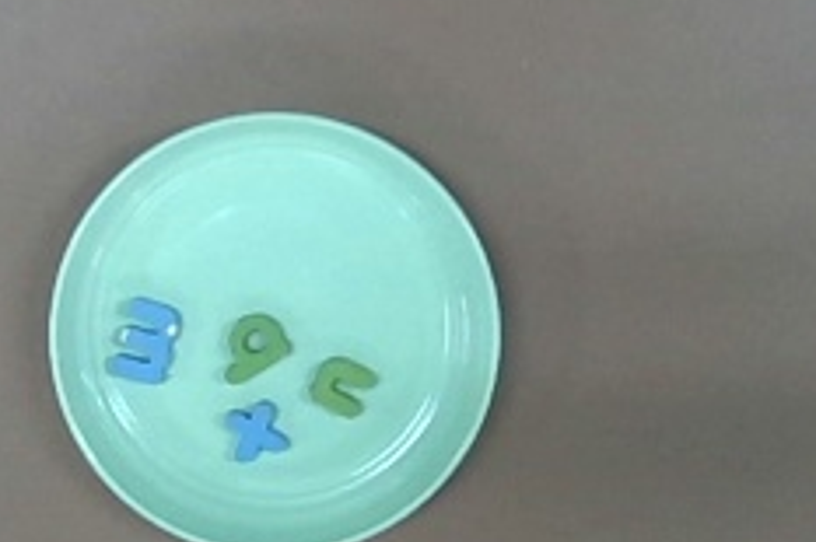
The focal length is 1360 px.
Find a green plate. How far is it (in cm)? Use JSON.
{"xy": [274, 291], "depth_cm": 62.3}
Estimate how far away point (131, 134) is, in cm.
62.3
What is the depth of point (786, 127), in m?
0.624
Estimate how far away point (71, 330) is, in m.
0.612
